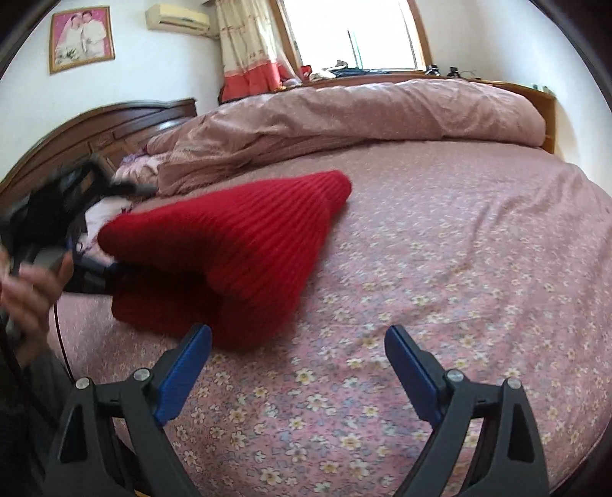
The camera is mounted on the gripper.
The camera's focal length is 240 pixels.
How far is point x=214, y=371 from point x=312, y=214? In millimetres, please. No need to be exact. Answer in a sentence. Taking depth into account, point x=214, y=371 and point x=312, y=214 are 144 mm apart.
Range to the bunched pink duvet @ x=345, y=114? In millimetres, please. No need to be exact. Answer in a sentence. The distance from the camera to the bunched pink duvet @ x=345, y=114 is 474 mm.
